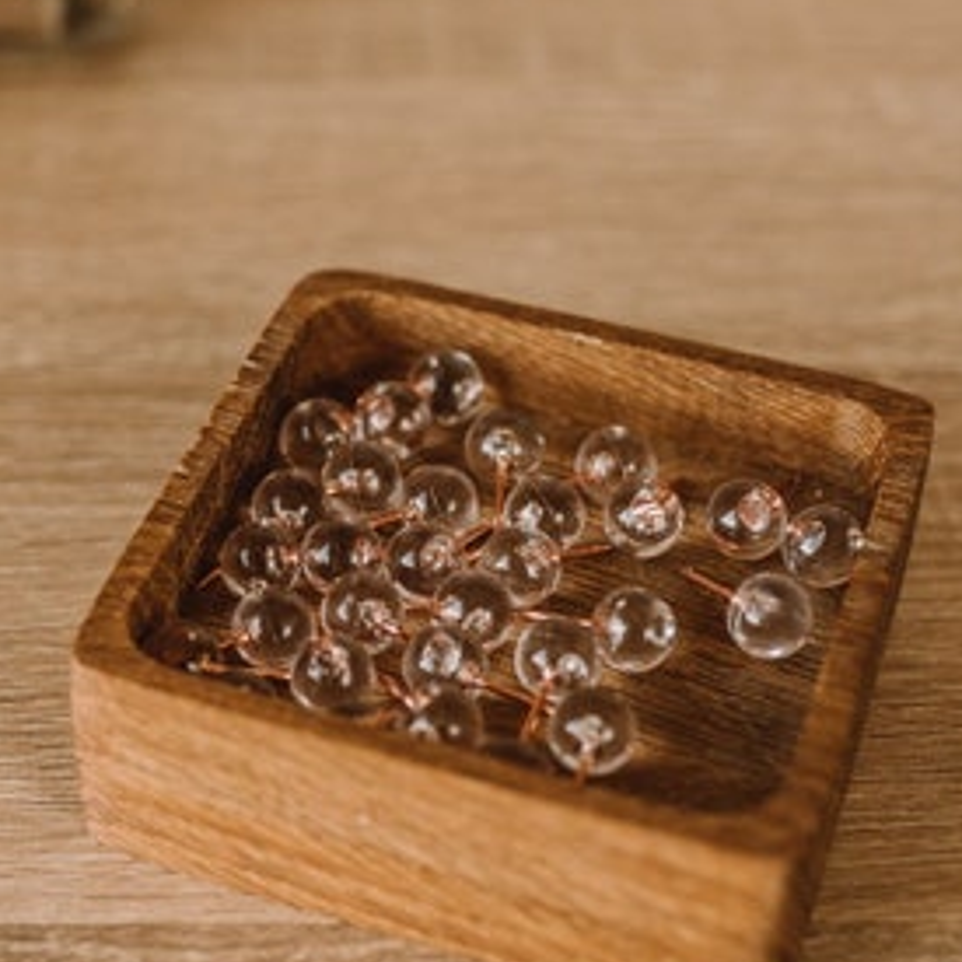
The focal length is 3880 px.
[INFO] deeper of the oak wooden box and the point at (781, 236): The point at (781, 236)
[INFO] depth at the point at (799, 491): 52.8 centimetres
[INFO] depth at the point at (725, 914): 46.1 centimetres
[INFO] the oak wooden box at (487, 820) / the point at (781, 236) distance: 17.2 centimetres
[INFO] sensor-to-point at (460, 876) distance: 47.6 centimetres
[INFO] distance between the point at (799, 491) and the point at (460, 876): 8.5 centimetres
